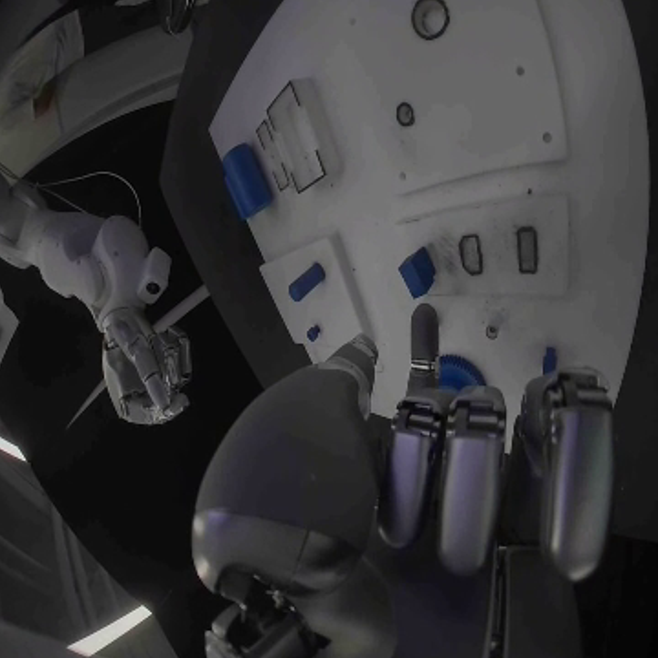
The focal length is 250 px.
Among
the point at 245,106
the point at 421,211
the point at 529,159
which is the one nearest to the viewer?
the point at 529,159

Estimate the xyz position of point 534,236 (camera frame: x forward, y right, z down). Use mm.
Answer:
(108, 115, -47)

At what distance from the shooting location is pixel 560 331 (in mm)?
122

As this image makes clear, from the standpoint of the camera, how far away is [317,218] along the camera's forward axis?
0.758 feet

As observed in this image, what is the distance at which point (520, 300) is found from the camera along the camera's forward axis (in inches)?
5.39

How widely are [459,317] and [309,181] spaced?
0.481ft

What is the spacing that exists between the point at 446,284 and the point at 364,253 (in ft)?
0.251

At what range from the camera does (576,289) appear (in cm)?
10.5

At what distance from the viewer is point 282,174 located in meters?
0.216

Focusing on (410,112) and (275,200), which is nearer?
(410,112)

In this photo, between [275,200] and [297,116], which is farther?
[275,200]

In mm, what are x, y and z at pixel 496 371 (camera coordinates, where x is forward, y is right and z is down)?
(174, 137, 26)

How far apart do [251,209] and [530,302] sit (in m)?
0.254

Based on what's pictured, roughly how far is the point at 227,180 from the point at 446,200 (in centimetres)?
22.3

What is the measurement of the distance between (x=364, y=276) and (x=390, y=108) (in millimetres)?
119

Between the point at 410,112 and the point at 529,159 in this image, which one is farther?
the point at 410,112

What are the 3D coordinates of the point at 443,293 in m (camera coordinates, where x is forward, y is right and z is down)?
(0.171, 0.083, -0.023)

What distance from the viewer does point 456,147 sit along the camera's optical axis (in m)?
0.119

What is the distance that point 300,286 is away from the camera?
22.4cm

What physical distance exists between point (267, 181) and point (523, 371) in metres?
0.281

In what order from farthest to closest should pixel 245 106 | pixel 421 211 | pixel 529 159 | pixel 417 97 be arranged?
pixel 245 106, pixel 421 211, pixel 417 97, pixel 529 159

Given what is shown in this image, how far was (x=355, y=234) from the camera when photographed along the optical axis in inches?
8.28

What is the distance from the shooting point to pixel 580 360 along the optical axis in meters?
0.116
